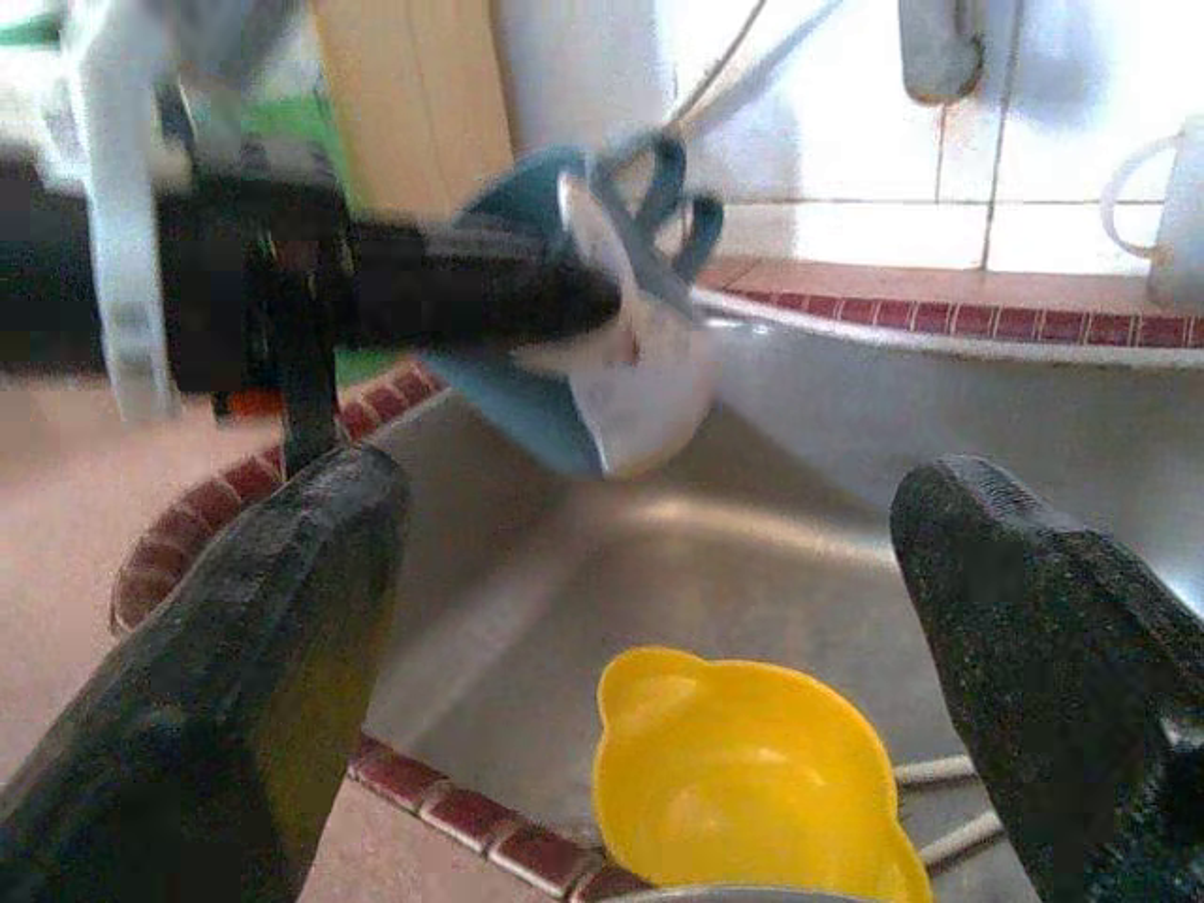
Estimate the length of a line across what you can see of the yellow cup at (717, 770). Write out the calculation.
True size ~ 10.5 cm
Edges: (595, 761), (893, 784)
Apparent size = sqrt((893 - 595)**2 + (784 - 761)**2) = 299 px
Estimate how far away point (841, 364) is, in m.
0.40
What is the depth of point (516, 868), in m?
0.15
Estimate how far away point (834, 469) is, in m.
0.44
